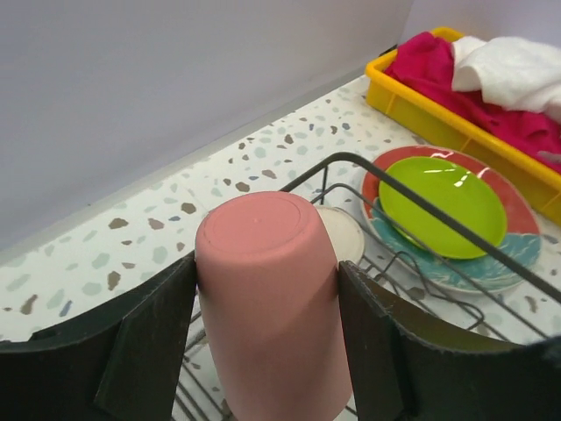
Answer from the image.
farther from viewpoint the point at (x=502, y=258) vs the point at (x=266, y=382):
The point at (x=502, y=258).
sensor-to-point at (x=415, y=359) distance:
6.5 cm.
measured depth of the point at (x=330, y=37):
53.7 cm.
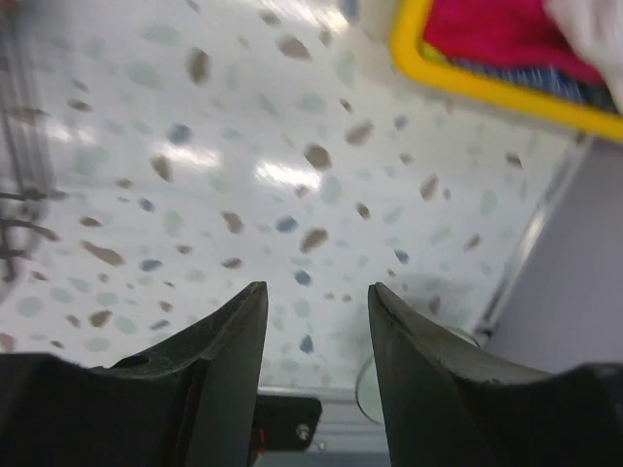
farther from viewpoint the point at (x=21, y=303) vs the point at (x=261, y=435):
The point at (x=261, y=435).
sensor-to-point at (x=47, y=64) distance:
22.4 cm.
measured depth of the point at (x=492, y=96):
21.7 cm.
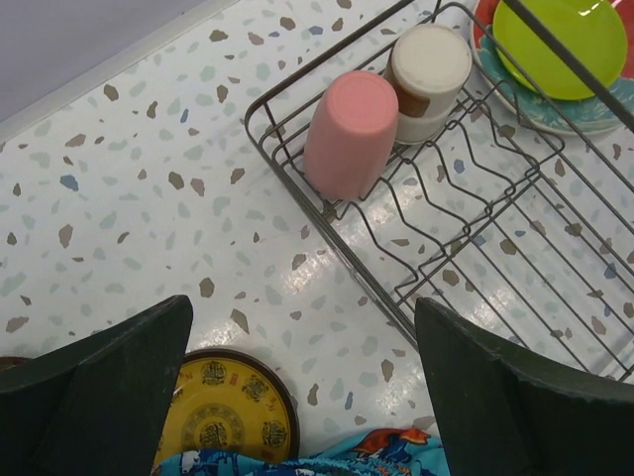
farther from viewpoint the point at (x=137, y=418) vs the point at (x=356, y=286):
The point at (x=356, y=286).
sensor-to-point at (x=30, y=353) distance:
34.8 cm.
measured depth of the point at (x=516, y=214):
40.7 cm.
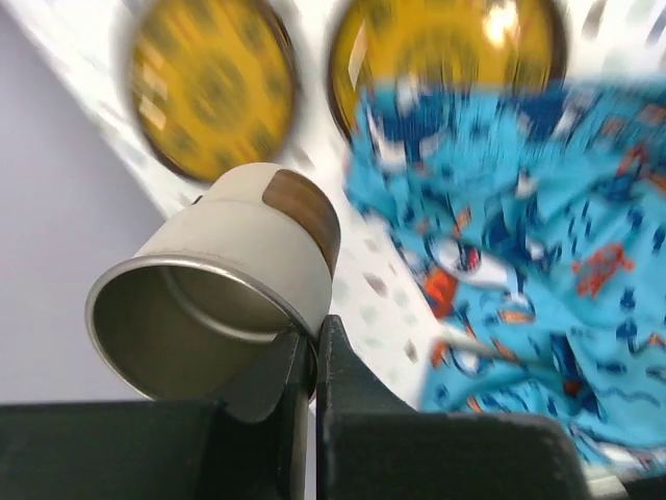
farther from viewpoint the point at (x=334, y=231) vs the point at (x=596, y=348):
The point at (x=596, y=348).
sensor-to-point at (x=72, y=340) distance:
30.2 cm.
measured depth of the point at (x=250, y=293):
16.3 cm.
